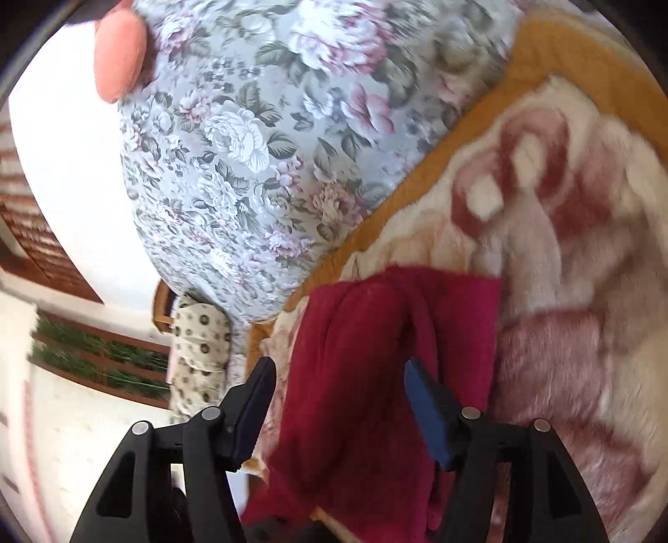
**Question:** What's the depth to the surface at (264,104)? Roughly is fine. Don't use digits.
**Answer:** Two hundred eighty-three millimetres.

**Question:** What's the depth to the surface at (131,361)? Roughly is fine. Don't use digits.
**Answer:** One thousand nine hundred nine millimetres.

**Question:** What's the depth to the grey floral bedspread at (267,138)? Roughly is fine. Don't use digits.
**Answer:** Three hundred twenty-five millimetres.

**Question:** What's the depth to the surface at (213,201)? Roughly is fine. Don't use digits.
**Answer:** Four hundred forty-four millimetres.

